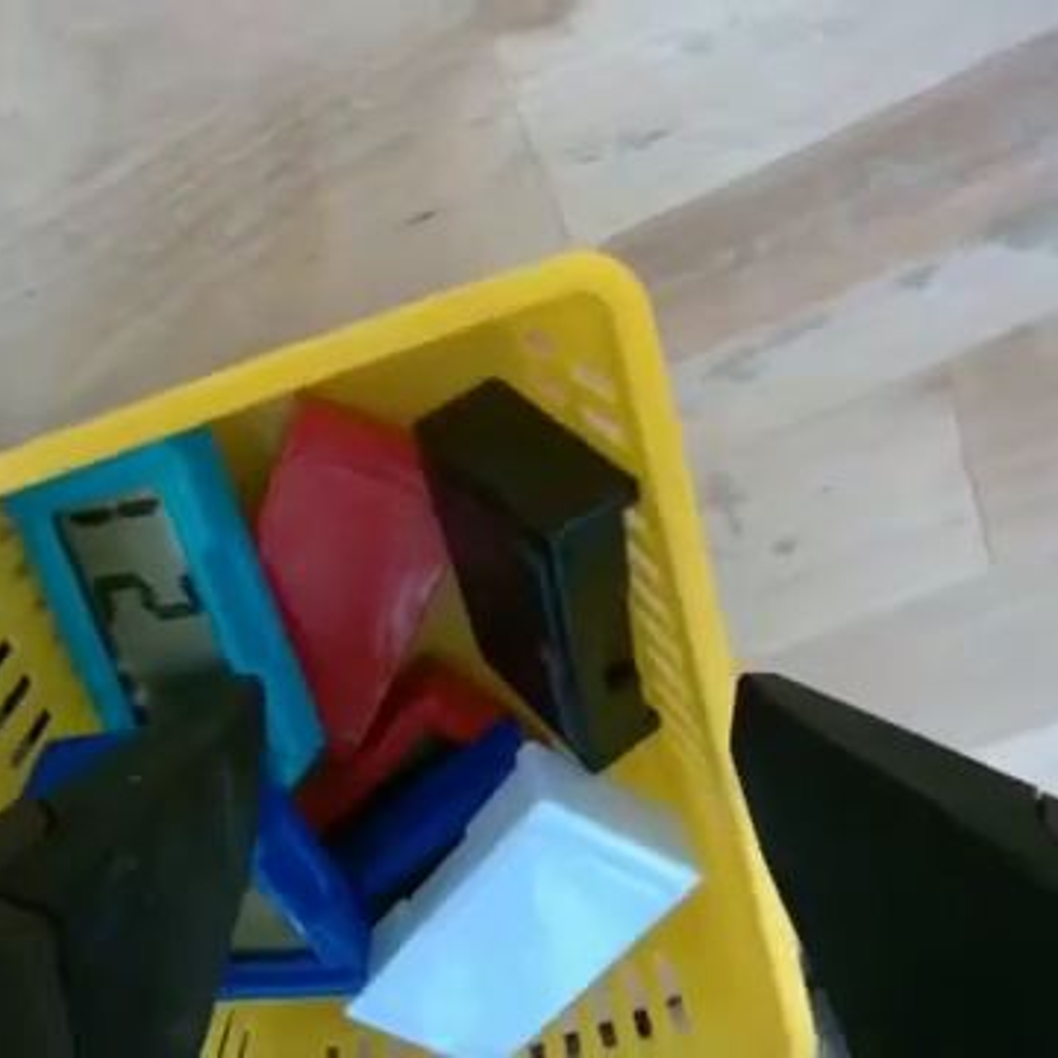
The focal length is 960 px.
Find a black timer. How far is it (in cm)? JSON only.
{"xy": [533, 559], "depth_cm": 12.8}
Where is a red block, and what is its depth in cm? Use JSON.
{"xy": [342, 574], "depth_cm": 15.9}
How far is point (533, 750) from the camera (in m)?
0.155
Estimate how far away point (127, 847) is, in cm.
6.8
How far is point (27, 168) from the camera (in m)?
0.153
